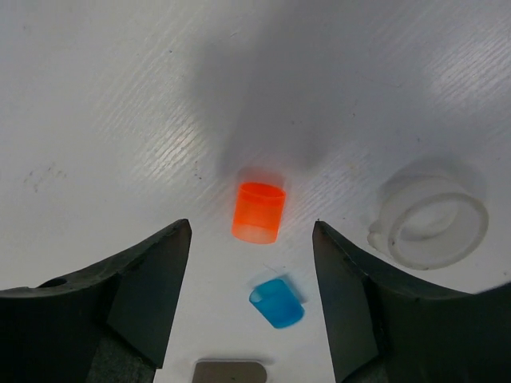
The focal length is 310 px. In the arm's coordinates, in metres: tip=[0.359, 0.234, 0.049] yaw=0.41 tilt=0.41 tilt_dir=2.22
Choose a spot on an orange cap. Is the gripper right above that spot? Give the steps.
Orange cap: pixel (259, 203)
Going straight down, the gripper lands at: (255, 206)
Gap right in the image ≈ 0.003 m
Gap up in the image ≈ 0.001 m
Image right, in the arm's axes = (cos(yaw), sin(yaw)) = (cos(0.41), sin(0.41)) = (0.917, 0.399)
Image up, in the arm's axes = (-sin(yaw), cos(yaw)) = (-0.399, 0.917)
Move = gap right × image right + gap up × image up = 0.003 × (0.917, 0.399) + 0.001 × (-0.399, 0.917) = (0.002, 0.002) m
New position = tip + move = (0.359, 0.234) + (0.002, 0.002) = (0.361, 0.236) m
Distance to move = √(0.002² + 0.002²) = 0.003 m
Lined up (within 0.02 m)? 0.003 < 0.02, so yes
